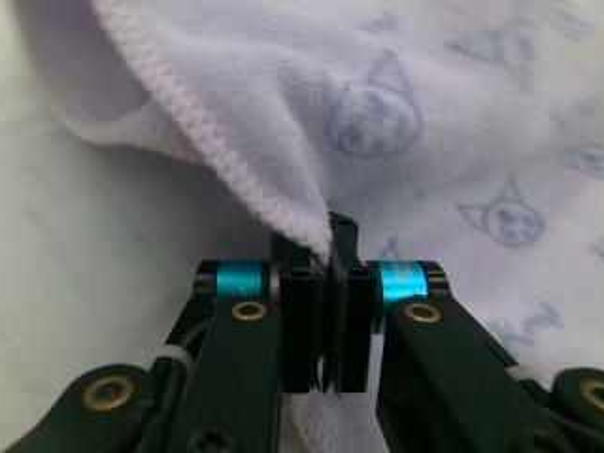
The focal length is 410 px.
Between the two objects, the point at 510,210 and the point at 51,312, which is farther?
the point at 510,210

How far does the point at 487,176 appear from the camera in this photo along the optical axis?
0.141 meters

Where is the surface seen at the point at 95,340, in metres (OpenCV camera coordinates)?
(-0.050, 0.028, 0.095)

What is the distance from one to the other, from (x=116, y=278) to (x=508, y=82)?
16.4 centimetres

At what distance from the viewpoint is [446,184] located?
0.426ft

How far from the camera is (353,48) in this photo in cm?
15.8

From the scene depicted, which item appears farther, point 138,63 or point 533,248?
point 533,248

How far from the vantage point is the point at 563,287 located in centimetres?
12.5

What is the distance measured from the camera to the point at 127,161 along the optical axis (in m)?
0.117

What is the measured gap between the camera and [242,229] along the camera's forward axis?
3.95 inches

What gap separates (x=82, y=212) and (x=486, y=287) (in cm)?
11.6

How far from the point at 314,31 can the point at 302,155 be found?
0.074 metres

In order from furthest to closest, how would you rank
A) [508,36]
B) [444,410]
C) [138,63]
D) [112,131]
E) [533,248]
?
[508,36], [533,248], [112,131], [138,63], [444,410]

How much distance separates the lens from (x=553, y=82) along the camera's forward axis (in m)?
0.174

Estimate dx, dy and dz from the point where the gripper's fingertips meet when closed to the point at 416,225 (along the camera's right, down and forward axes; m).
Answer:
(0.032, -0.008, 0.007)

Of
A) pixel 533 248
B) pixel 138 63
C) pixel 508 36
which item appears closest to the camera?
pixel 138 63

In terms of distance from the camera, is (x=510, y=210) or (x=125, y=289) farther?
(x=510, y=210)

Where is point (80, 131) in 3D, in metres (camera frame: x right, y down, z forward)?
(-0.064, -0.028, 0.114)

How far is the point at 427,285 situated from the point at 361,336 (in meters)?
0.016

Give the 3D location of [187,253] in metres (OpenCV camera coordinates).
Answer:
(-0.032, 0.008, 0.111)

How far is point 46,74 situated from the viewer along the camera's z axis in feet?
0.373

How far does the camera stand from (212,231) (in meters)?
0.110

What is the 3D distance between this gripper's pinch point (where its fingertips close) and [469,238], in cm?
4.9

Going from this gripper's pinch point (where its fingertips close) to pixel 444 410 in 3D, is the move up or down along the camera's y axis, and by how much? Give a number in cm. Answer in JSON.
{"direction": "down", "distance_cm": 1.6}

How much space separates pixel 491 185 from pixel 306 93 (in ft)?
0.226

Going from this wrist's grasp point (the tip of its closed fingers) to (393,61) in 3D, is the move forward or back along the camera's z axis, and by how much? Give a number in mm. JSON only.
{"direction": "forward", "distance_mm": 46}
